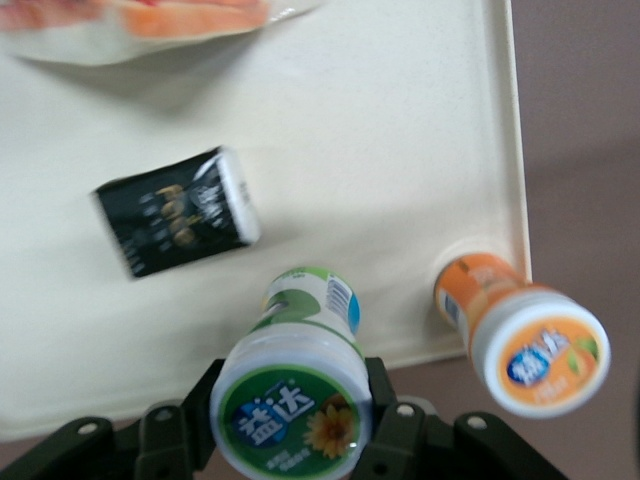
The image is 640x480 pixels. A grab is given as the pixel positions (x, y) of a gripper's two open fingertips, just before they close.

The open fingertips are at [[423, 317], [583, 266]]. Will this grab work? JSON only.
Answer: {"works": true}

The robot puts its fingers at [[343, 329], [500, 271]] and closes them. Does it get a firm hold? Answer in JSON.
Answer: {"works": false, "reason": "finger_hits_object"}

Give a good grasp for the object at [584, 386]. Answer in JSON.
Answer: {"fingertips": [[456, 378], [574, 277]]}

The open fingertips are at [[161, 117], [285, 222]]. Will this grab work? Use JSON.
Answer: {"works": false, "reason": "slips"}

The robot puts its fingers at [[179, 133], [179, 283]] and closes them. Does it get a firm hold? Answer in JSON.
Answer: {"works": true}

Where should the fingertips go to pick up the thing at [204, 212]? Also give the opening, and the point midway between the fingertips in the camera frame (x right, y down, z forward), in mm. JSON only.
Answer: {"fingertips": [[162, 146], [210, 269]], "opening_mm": 75, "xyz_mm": [-79, -18, 221]}

